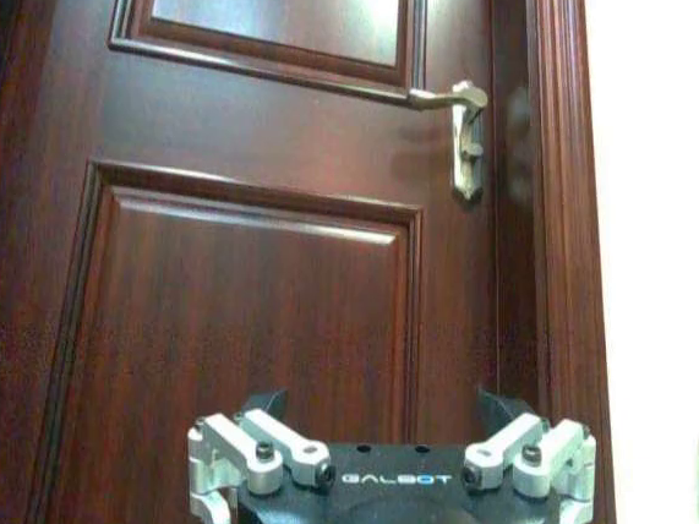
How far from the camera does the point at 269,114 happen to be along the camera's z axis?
22.76 inches

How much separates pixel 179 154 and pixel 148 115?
0.059 m

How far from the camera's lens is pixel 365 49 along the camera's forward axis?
0.617 metres

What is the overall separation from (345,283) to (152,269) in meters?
0.250

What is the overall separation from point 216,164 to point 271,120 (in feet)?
0.295

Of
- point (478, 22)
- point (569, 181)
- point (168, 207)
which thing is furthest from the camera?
point (478, 22)

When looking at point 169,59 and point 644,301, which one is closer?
point 644,301

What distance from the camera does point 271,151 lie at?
22.40 inches

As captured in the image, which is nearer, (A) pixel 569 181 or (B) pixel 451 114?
(A) pixel 569 181

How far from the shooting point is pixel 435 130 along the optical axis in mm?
608

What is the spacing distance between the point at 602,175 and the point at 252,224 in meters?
0.470

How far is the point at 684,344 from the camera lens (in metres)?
0.488

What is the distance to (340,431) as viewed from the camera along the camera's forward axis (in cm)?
51.9

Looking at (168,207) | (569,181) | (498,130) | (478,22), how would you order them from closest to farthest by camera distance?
(569,181) < (168,207) < (498,130) < (478,22)

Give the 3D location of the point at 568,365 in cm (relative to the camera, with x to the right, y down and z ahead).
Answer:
(25.2, 8.9, 44.9)

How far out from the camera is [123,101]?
553mm

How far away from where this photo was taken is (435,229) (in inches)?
22.83

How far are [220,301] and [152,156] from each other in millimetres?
175

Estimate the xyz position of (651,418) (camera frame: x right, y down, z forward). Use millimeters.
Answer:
(365, 141, 465)

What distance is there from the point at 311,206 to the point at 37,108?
0.365 metres

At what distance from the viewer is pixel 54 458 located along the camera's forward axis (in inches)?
18.68

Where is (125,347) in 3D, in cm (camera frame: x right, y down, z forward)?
(-27.6, 7.9, 50.4)
